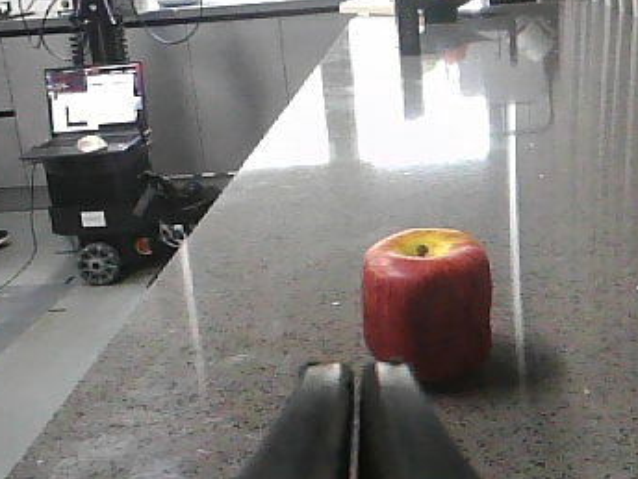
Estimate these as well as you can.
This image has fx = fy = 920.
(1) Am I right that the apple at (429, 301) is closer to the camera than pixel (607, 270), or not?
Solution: yes
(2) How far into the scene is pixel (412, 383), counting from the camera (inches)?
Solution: approximately 4.7 inches
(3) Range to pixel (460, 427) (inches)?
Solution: approximately 15.4 inches
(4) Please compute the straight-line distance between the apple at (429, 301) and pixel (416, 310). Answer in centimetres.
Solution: approximately 0.7 centimetres
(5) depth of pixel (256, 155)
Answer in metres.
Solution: approximately 0.984 metres
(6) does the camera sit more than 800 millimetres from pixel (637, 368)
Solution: no
